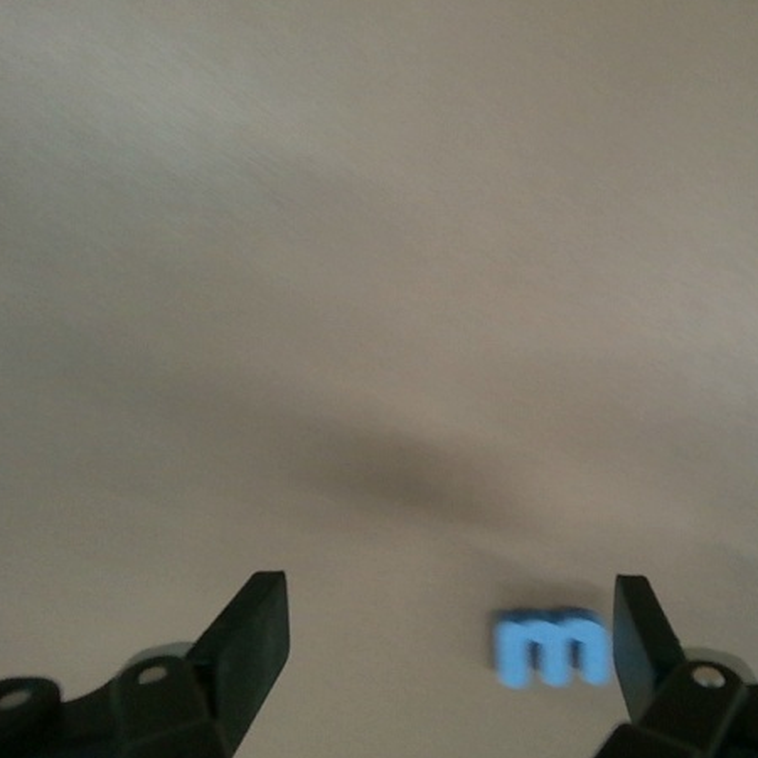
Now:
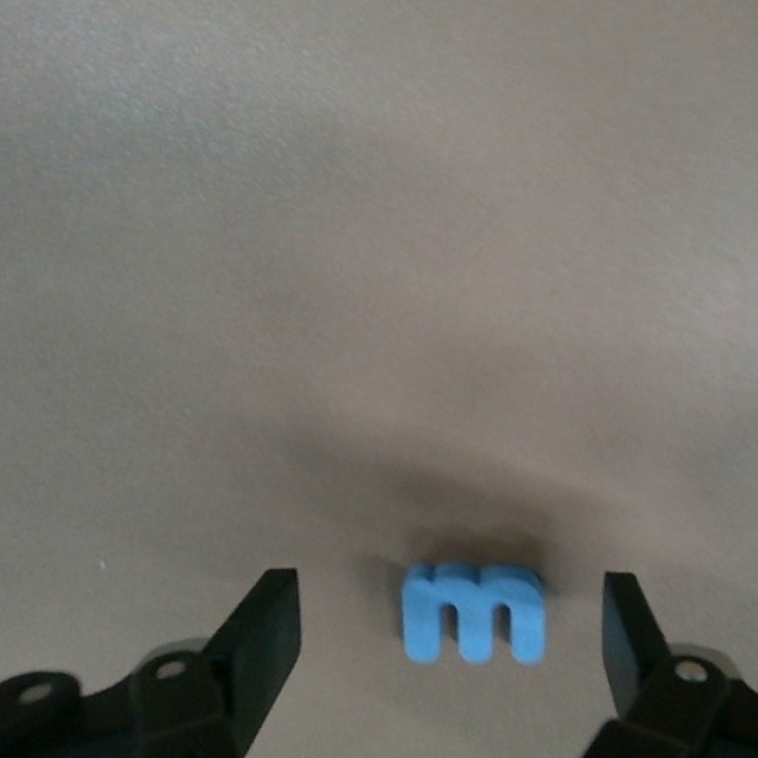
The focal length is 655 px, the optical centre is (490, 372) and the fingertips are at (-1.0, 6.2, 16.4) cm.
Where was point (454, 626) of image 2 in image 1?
[536, 658]
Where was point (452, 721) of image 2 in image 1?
[535, 734]
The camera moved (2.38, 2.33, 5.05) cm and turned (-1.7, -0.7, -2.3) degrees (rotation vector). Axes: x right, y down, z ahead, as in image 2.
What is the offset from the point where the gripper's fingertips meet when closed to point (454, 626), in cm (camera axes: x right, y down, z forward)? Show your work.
In image 1: (536, 658)
Lens distortion: small
Without the rotation = (536, 658) rotated by (1.7, 0.7, 2.3) degrees = (532, 637)
Parallax in x = 532 - 454 = 78 px
Pixels from centre = 532 - 490 = 42 px
Depth = (focal length * move right - pixels from centre * move ahead) / parallax = (655 * 2.38 - 42 * 5.05) / 78 = (1558.9 - 212.1) / 78 = 1346.8 / 78 = 17.3 cm
Right of the camera = (x - centre x) * depth / focal length = (454 - 490) * 17.3 / 655 = -1.0 cm
Down from the camera = (y - centre y) * depth / focal length = (626 - 372) * 17.3 / 655 = 6.7 cm
Offset = (right, down, depth) - fingertips = (-1.0, 6.7, 17.3) - (-1.0, 6.2, 16.4) = (0.0, 0.5, 0.9) cm
Would the fingertips close on that exact spot? maybe
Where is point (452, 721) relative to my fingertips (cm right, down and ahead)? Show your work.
In image 1: (535, 734)
Lens distortion: small
Without the rotation = (535, 734) rotated by (1.7, 0.7, 2.3) degrees = (528, 711)
Parallax in x = 528 - 452 = 76 px
Pixels from centre = 528 - 490 = 38 px
Depth = (focal length * move right - pixels from centre * move ahead) / parallax = (655 * 2.38 - 38 * 5.05) / 76 = (1558.9 - 191.9) / 76 = 1367 / 76 = 18.0 cm
Right of the camera = (x - centre x) * depth / focal length = (452 - 490) * 18.0 / 655 = -1.0 cm
Down from the camera = (y - centre y) * depth / focal length = (721 - 372) * 18.0 / 655 = 9.6 cm
Offset = (right, down, depth) - fingertips = (-1.0, 9.6, 18.0) - (-1.0, 6.2, 16.4) = (0.0, 3.4, 1.6) cm
Would the fingertips close on that exact spot? no
